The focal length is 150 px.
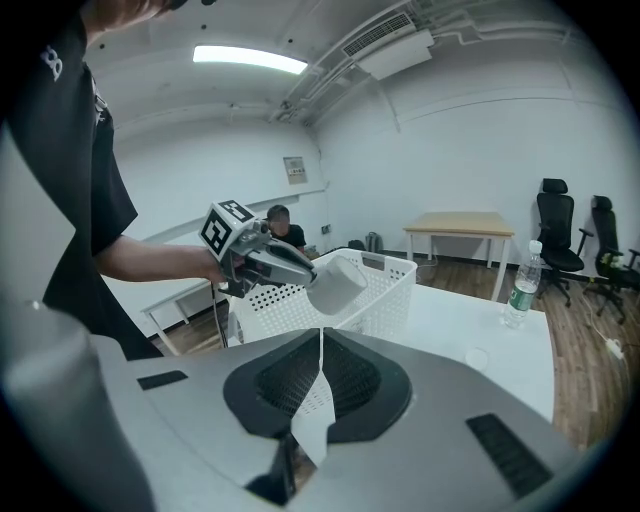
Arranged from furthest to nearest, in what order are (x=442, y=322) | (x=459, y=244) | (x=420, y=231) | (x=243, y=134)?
(x=243, y=134), (x=459, y=244), (x=420, y=231), (x=442, y=322)

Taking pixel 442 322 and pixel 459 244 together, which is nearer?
pixel 442 322

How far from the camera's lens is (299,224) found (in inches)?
120.46

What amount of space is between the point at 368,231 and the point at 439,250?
134.8 cm

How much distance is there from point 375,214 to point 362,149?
1.21 meters

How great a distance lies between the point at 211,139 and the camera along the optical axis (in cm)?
180.3

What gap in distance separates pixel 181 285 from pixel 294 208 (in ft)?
7.57

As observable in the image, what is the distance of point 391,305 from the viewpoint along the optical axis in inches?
9.64

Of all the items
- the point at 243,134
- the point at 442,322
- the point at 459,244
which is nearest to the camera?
the point at 442,322

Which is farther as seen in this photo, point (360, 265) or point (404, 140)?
point (404, 140)

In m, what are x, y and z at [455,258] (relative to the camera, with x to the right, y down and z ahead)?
(2.037, 0.045, 1.858)

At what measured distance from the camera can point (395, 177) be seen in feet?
7.00

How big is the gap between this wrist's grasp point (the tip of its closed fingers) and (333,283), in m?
0.14

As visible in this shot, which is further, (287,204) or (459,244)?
(287,204)

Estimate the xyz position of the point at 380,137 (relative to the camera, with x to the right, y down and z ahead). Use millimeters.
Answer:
(961, -1921, 2002)

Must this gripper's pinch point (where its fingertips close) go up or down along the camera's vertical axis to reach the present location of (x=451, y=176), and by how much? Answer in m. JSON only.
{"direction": "up", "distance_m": 1.124}

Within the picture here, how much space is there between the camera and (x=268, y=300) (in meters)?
0.38

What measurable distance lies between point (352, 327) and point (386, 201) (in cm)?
268.3

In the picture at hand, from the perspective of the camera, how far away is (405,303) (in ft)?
0.91

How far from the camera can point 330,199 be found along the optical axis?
10.927 feet

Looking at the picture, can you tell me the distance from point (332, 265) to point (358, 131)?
3.02 meters

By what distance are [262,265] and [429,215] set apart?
2266mm

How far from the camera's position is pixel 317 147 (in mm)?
2985

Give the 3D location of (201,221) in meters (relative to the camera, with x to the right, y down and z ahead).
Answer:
(-1.887, -0.537, 1.991)

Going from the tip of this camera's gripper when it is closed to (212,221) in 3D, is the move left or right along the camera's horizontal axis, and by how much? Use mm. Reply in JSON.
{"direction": "left", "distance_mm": 153}

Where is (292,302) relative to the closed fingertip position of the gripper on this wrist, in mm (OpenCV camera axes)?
(-75, 81, 310)

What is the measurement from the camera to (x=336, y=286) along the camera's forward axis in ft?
0.80
